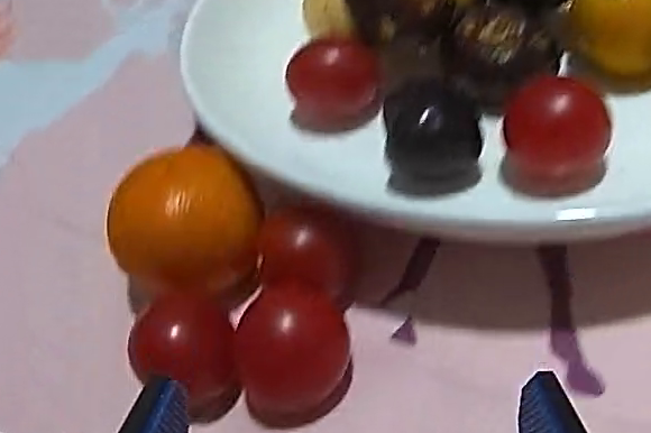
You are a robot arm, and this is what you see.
(1) Measure the width of the tomato @ (292, 346) from the image. No need to be exact. Tell me briefly.
Solution: Around 29 mm, I'd say.
(2) What's the depth of the tomato @ (292, 346) in this frame? No need to be exact. Tell me briefly.
Solution: It's roughly 162 mm from the lens.
